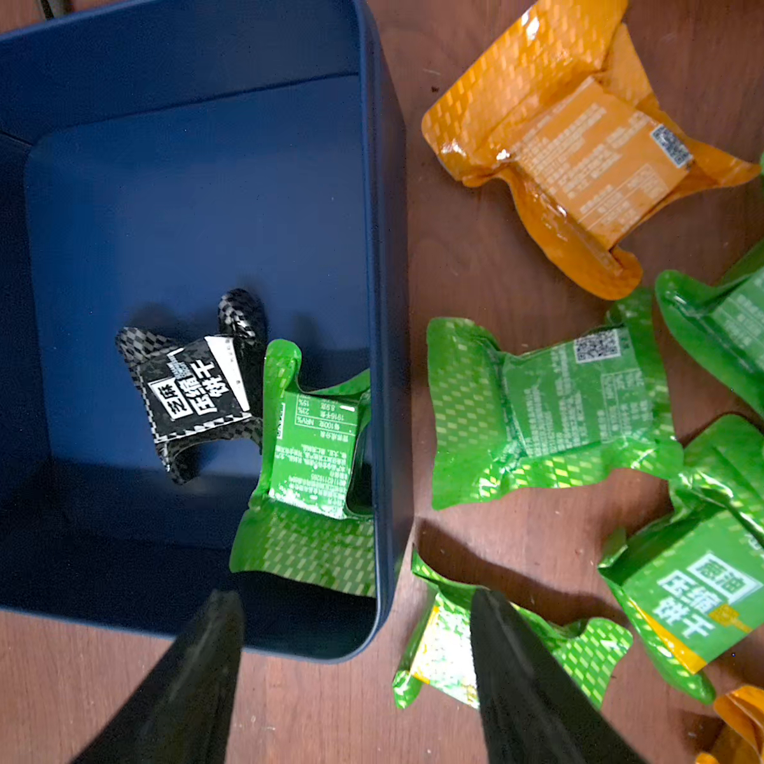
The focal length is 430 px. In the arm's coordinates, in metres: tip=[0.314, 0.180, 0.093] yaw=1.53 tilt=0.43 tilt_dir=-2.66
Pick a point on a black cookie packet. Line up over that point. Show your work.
Black cookie packet: at (195, 383)
Spot straight below the gripper: (389, 557)
Error right in the image: about -0.083 m
Error up in the image: about 0.041 m
Image right, in the arm's axes = (cos(yaw), sin(yaw)) = (cos(1.53), sin(1.53)) = (0.041, 0.999)
Image up, in the arm's axes = (-sin(yaw), cos(yaw)) = (-0.999, 0.041)
Move = error right * image right + error up * image up = -0.083 * (0.041, 0.999) + 0.041 * (-0.999, 0.041) = (-0.044, -0.081) m
New position = tip + move = (0.314, 0.180) + (-0.044, -0.081) = (0.270, 0.099) m
Length of the move = sqrt((-0.044)^2 + (-0.081)^2) = 0.092 m
Lined up already (within 0.02 m)? 0.092 >= 0.02, so no
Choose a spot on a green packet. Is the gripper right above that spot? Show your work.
Green packet: at (310, 463)
Spot straight below the gripper: (389, 557)
Error right in the image: about -0.036 m
Error up in the image: about 0.015 m
Image right, in the arm's axes = (cos(yaw), sin(yaw)) = (cos(1.53), sin(1.53)) = (0.041, 0.999)
Image up, in the arm's axes = (-sin(yaw), cos(yaw)) = (-0.999, 0.041)
Move = error right * image right + error up * image up = -0.036 * (0.041, 0.999) + 0.015 * (-0.999, 0.041) = (-0.016, -0.035) m
New position = tip + move = (0.314, 0.180) + (-0.016, -0.035) = (0.298, 0.145) m
Length of the move = sqrt((-0.016)^2 + (-0.035)^2) = 0.038 m
Lined up (within 0.02 m)? 0.038 >= 0.02, so no
